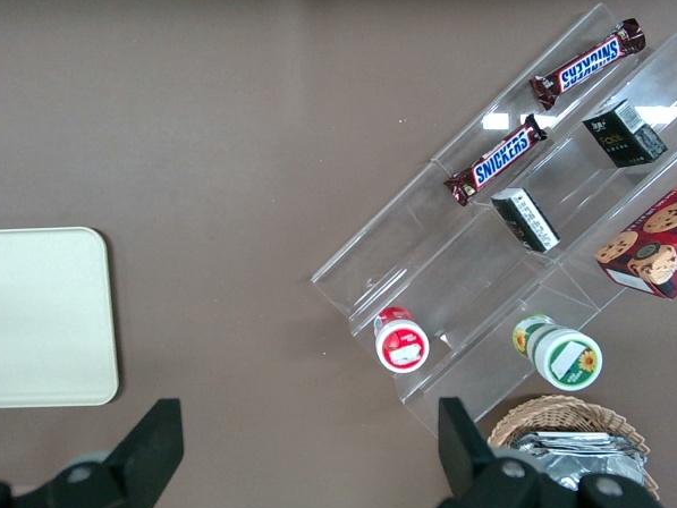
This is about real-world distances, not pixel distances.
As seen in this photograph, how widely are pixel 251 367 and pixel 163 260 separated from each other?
0.628 feet

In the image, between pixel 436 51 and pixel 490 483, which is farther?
pixel 436 51

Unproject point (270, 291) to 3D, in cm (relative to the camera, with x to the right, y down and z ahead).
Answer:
(-9.3, 5.2, 62.0)

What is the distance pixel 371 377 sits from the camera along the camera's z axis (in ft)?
2.072

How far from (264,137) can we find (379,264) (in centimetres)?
22.9

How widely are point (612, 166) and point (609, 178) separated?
1.7 centimetres

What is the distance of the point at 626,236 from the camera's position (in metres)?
0.432

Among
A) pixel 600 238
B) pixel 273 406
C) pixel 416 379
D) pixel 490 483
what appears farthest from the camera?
pixel 273 406

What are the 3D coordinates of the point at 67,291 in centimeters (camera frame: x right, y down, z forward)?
(-37.2, 5.2, 62.5)

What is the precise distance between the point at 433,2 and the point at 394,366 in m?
0.456

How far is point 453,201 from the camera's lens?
0.599 metres

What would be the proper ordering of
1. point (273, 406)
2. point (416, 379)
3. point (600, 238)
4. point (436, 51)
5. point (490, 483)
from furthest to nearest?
point (273, 406), point (436, 51), point (416, 379), point (600, 238), point (490, 483)

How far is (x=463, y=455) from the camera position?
0.112m

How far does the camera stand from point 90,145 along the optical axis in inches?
23.70

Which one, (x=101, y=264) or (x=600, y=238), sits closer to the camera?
(x=600, y=238)

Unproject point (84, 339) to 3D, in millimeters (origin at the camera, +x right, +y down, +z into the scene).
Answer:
(-353, 119, 634)

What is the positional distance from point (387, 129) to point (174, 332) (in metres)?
0.403

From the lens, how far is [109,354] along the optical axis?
0.635 m

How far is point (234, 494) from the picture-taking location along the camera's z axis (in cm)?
65.9

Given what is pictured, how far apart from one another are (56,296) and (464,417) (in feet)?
2.160

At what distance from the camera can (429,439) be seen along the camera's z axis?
0.674m

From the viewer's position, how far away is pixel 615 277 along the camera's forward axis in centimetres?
43.2

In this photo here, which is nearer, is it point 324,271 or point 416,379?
point 416,379
